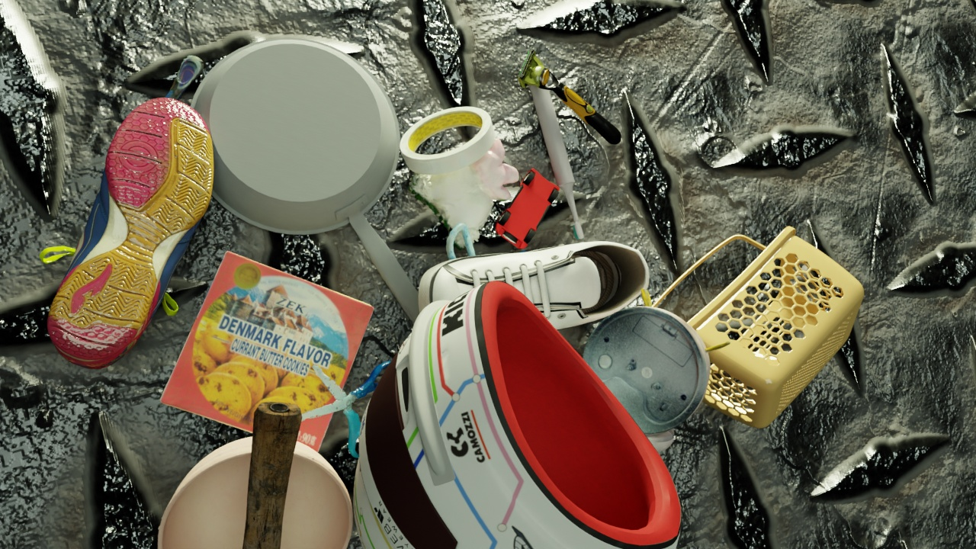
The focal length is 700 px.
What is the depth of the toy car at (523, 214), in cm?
73.3
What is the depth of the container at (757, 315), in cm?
74.9
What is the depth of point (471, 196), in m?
0.691
